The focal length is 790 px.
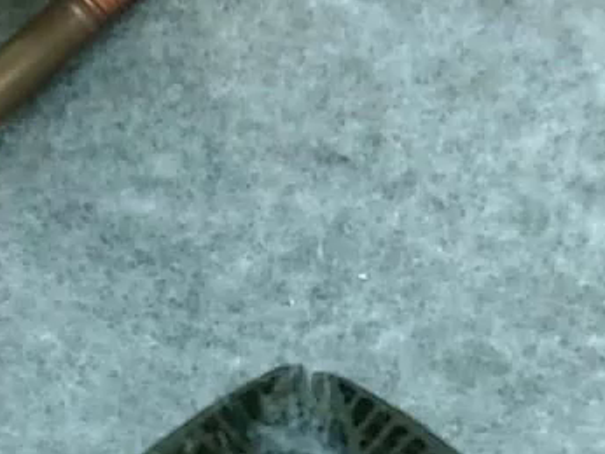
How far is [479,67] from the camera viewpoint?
142 millimetres

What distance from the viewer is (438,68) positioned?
14.3 centimetres

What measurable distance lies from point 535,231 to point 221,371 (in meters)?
0.061

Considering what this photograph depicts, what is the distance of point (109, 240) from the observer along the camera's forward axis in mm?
150

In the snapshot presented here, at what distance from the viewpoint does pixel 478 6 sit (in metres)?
0.144

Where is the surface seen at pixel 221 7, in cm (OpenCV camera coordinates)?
(-1.5, -4.2, 15.4)

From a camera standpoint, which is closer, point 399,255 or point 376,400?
point 376,400

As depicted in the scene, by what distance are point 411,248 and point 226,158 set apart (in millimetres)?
39

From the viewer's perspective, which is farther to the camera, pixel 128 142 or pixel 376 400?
pixel 128 142

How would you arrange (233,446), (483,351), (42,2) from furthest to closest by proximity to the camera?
1. (42,2)
2. (483,351)
3. (233,446)

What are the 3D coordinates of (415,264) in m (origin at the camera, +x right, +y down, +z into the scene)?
(0.020, 0.007, 0.138)

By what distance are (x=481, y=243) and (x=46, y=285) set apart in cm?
8.1

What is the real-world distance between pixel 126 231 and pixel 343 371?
0.158 feet

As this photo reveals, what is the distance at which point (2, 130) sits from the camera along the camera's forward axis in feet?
0.517

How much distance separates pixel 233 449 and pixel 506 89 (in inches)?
3.10

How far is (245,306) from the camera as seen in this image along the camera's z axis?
143 mm

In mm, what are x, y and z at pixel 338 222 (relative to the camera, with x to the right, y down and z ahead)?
(6, -1, 142)

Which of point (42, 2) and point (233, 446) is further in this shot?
point (42, 2)

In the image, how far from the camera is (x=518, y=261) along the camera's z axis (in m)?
0.135

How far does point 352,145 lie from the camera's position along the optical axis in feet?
0.473

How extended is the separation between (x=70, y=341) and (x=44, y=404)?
0.040 feet

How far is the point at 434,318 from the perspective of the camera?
0.136m

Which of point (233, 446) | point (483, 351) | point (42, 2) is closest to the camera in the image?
point (233, 446)
